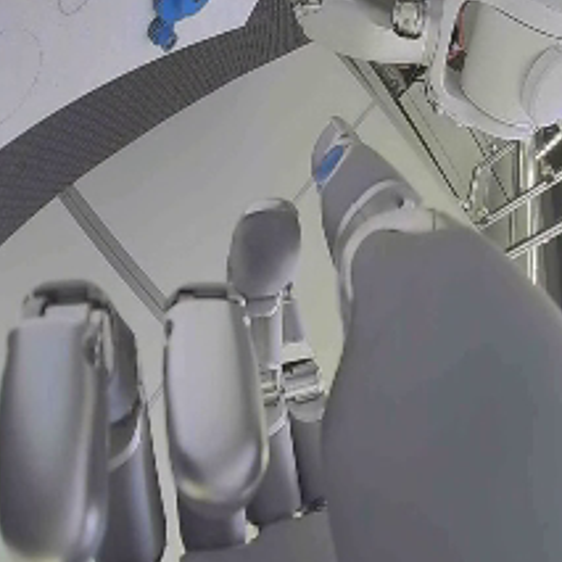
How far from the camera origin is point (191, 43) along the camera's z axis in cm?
36.4

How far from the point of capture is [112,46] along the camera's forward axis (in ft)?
0.85

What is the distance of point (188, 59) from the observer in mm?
395

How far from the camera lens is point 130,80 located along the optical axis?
330 millimetres

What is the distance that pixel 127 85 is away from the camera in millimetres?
333

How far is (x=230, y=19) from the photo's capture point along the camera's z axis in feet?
1.28
